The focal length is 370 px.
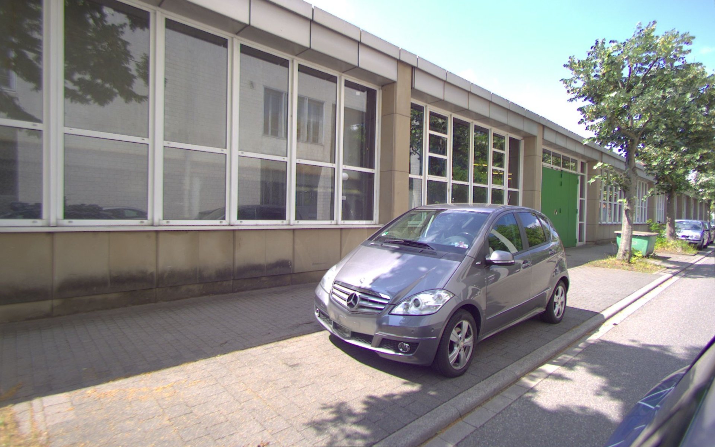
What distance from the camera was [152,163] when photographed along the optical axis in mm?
5460

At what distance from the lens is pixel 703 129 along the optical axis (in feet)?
50.3

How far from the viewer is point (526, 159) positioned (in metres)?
13.7

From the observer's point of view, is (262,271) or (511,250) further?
(262,271)

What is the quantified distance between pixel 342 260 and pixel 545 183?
1367cm

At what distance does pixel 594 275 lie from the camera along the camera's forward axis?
357 inches

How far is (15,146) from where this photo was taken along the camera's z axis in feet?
16.0

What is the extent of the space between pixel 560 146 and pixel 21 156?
17.2 meters

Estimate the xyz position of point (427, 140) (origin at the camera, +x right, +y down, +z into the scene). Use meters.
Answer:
(2.44, -2.46, 12.06)

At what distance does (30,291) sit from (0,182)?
399cm

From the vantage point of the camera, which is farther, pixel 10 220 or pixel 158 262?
pixel 158 262

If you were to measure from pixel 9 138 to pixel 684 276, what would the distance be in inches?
554

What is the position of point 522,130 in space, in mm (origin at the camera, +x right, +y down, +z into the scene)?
(6241, -3117, 13578)

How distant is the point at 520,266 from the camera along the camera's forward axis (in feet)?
13.6

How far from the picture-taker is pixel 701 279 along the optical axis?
903 cm

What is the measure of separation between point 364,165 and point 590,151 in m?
13.3

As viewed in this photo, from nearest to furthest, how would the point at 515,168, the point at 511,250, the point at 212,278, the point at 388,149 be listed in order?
the point at 511,250, the point at 212,278, the point at 388,149, the point at 515,168

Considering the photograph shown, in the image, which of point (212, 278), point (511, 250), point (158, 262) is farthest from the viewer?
point (212, 278)

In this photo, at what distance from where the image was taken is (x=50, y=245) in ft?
15.1

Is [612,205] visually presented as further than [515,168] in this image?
Yes

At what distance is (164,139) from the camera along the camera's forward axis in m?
5.51

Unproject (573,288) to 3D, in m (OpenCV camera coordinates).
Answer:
(4.41, 1.33, 7.39)

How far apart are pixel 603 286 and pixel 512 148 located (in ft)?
25.8
